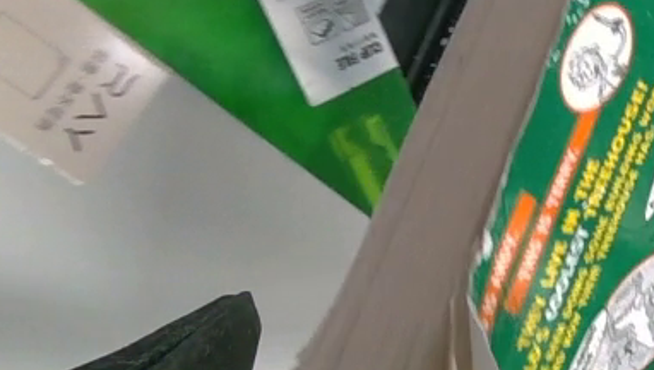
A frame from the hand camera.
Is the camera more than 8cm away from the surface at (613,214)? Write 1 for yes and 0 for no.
1
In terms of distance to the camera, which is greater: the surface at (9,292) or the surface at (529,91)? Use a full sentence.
Of the two, the surface at (9,292) and the surface at (529,91), the farther is the surface at (9,292).
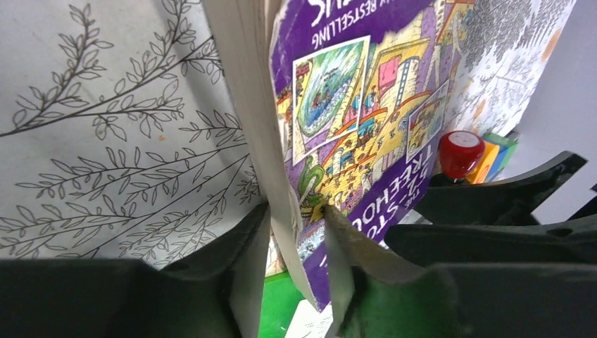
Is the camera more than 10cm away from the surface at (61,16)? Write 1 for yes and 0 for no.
0
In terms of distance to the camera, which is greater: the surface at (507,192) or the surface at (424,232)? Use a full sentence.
Of the two, the surface at (507,192) and the surface at (424,232), the farther is the surface at (507,192).
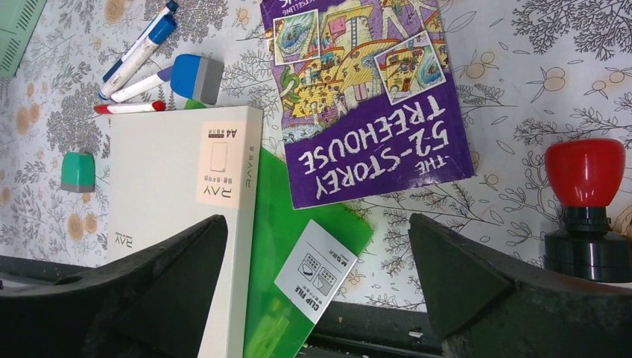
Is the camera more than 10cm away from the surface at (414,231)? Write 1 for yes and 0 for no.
1
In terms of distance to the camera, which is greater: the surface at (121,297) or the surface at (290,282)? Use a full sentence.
Of the two, the surface at (121,297) and the surface at (290,282), the farther is the surface at (290,282).
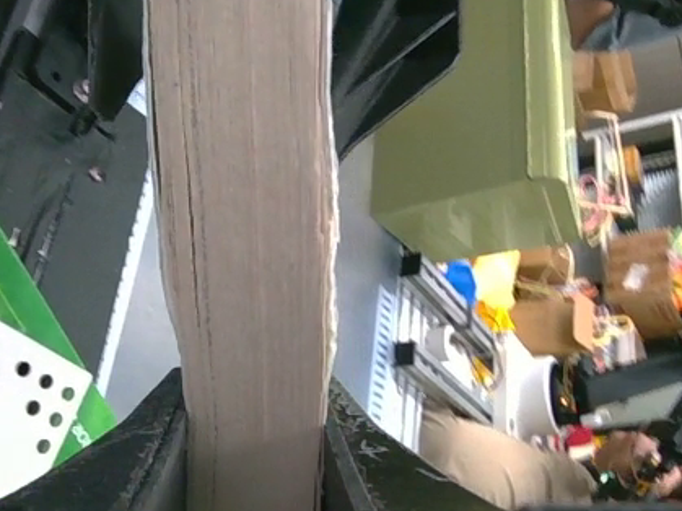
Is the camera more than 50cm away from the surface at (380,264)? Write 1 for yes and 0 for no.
1
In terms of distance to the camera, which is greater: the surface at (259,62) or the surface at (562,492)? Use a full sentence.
Of the two, the surface at (259,62) and the surface at (562,492), the farther is the surface at (562,492).
